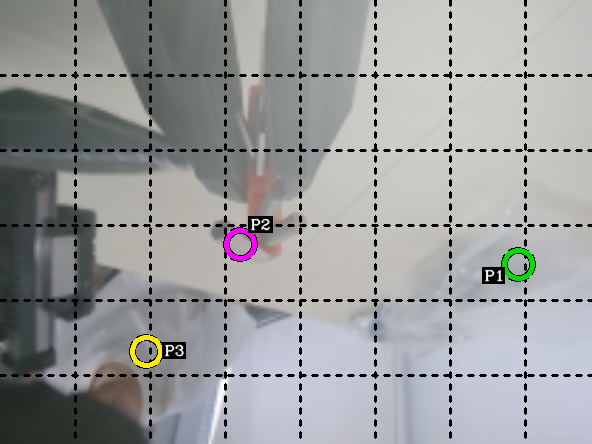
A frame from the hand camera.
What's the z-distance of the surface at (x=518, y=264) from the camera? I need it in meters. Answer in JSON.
{"result_m": 0.374}
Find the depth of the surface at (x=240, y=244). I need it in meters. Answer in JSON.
{"result_m": 0.094}
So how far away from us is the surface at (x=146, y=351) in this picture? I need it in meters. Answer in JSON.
{"result_m": 0.886}
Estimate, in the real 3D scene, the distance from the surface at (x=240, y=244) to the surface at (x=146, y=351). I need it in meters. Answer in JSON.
{"result_m": 0.923}
